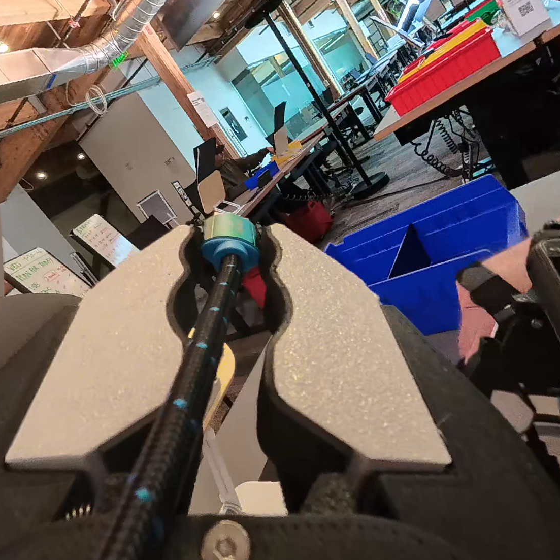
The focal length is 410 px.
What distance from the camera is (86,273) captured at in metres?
2.946

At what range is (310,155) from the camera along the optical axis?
4013mm

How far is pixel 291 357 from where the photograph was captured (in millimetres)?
81

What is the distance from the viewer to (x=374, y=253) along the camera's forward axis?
0.750m

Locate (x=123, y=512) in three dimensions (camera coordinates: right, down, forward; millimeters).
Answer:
(-21, 30, 52)

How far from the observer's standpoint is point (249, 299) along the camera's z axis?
3.548 m

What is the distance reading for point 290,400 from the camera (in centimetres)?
7.3

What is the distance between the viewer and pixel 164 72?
4480 millimetres

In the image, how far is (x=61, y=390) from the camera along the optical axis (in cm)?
6.9

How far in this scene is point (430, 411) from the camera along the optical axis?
0.074m
